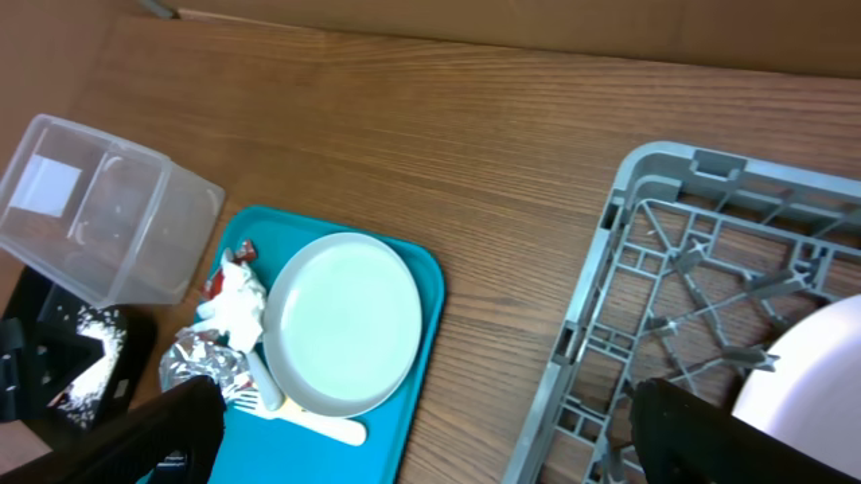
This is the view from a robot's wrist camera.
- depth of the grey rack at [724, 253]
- The range from the camera to the grey rack is 347 millimeters.
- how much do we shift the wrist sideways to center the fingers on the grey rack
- In the left-right direction, the grey rack is displaced from the claw by 237 millimeters right.
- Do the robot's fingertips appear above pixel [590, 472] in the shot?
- Yes.
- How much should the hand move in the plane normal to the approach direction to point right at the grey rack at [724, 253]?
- The sideways and vertical offset from the gripper's axis to the grey rack at [724, 253] is 237 millimeters right and 83 millimeters down.
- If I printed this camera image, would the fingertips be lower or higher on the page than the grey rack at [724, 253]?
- The fingertips are lower in the camera image.
